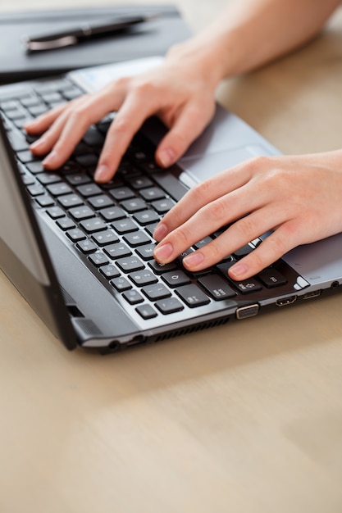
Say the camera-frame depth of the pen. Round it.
112 cm
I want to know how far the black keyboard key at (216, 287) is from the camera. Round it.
78 cm
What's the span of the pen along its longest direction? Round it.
12 cm
